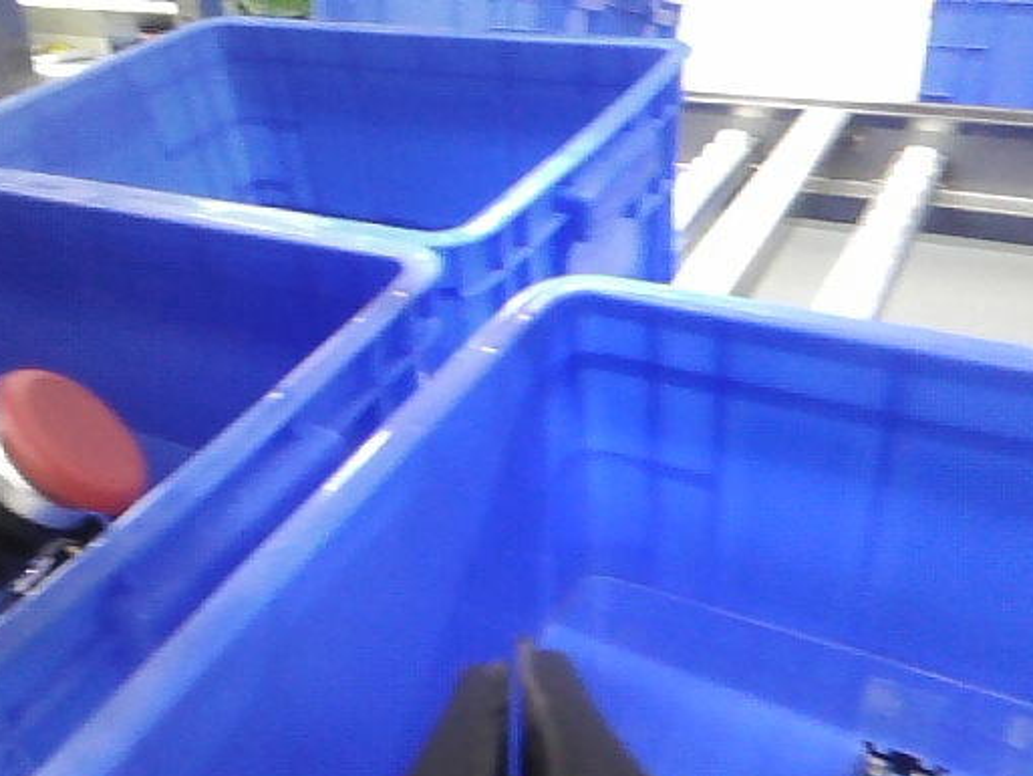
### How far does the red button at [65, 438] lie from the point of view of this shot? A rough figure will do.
Approximately 9 in

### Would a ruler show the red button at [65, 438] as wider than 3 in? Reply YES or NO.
NO

